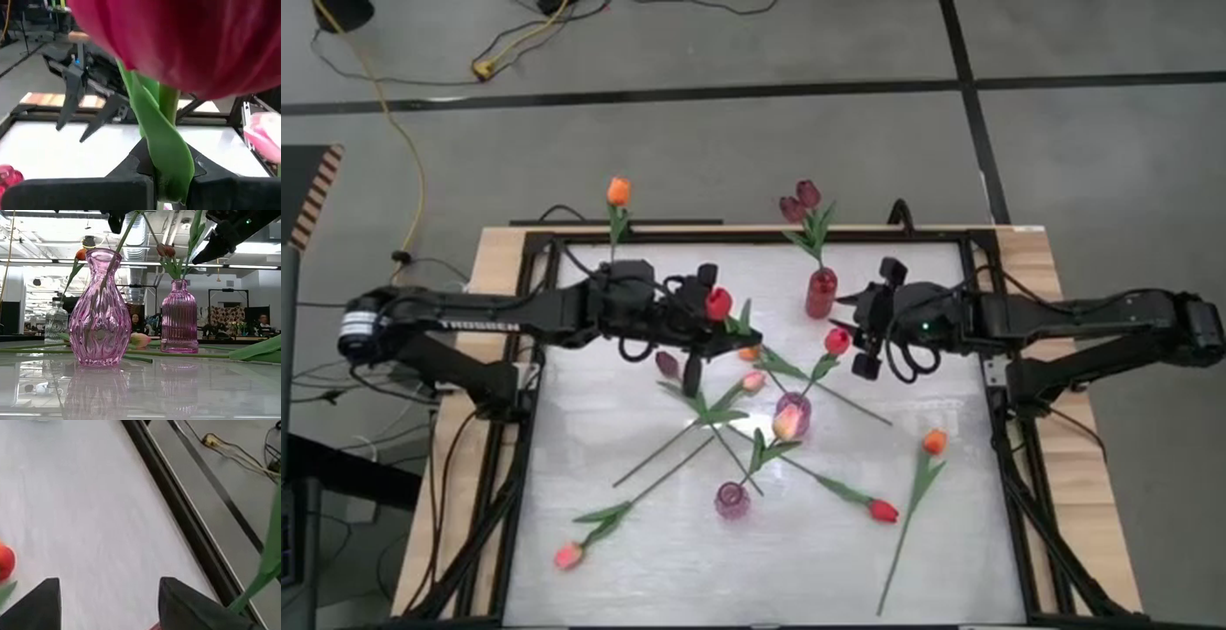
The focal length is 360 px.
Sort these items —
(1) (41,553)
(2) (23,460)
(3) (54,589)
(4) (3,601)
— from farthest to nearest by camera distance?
(2) (23,460)
(1) (41,553)
(4) (3,601)
(3) (54,589)

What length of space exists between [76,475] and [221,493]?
5.920 feet

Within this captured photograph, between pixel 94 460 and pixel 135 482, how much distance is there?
6.5 centimetres

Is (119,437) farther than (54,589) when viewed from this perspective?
Yes

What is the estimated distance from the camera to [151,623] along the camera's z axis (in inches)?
14.32

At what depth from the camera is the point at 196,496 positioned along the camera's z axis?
2054 mm

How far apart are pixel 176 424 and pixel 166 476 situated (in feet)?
6.80

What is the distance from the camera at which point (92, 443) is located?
0.51 m

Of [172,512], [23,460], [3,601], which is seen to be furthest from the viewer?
[172,512]

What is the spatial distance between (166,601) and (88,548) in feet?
0.97

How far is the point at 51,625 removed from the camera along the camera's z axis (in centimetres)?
7.9

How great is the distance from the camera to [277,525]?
0.17 metres

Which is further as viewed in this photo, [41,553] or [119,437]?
[119,437]

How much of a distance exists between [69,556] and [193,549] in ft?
0.55

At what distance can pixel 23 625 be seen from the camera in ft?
0.23

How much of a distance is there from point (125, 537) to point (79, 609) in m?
0.12

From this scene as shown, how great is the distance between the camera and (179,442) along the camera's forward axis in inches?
92.38

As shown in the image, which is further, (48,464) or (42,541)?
(48,464)

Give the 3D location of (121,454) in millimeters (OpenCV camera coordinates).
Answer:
(-29, -102, 524)

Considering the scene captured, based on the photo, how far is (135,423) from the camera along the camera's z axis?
567 millimetres

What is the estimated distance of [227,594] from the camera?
0.43 meters

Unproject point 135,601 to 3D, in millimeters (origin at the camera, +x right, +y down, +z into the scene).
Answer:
(-6, 80, 372)

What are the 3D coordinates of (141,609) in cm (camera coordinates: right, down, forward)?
(0.0, 8.7, 37.0)
